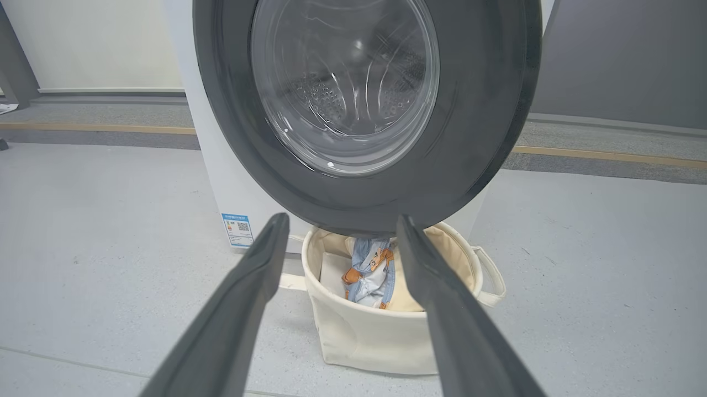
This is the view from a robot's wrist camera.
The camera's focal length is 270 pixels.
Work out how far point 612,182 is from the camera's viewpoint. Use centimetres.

Depth: 118.7 centimetres.

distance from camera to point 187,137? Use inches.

The depth is 52.3 inches.

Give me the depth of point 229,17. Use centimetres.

40.6 centimetres.

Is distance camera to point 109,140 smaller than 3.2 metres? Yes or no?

Yes

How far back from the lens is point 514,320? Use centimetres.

The depth is 62.1 centimetres.

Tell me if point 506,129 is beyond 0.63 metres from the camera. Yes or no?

No

